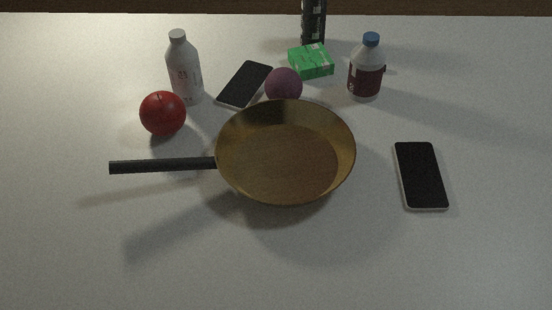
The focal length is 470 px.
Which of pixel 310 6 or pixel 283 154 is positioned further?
pixel 310 6

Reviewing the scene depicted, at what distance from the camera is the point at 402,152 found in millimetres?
825

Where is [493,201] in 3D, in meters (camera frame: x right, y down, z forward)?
(0.354, 0.076, 0.764)

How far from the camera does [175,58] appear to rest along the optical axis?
0.84m

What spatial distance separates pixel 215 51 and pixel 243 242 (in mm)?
492

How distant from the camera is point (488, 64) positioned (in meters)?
0.99

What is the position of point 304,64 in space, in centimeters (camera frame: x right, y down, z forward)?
(5.7, -18.4, 95.6)

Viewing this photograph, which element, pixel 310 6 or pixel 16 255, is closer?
pixel 16 255

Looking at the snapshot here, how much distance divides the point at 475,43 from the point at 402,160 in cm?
40.9

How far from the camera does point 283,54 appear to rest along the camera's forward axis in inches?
40.46

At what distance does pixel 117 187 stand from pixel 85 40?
1.492 ft

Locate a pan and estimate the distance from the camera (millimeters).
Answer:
[272, 153], 835 millimeters

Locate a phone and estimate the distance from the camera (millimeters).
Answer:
[244,85], 949 millimeters

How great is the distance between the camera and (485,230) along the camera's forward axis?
0.73 meters

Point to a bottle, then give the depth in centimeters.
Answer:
(366, 69), 85.9 centimeters

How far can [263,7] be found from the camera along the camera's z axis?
97.10 inches

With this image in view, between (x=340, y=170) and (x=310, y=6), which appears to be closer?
(x=340, y=170)

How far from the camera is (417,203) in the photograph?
2.474 ft

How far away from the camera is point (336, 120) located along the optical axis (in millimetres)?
836

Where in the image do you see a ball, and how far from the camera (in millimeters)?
(283, 83), 864 millimeters

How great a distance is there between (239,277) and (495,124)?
1.823ft
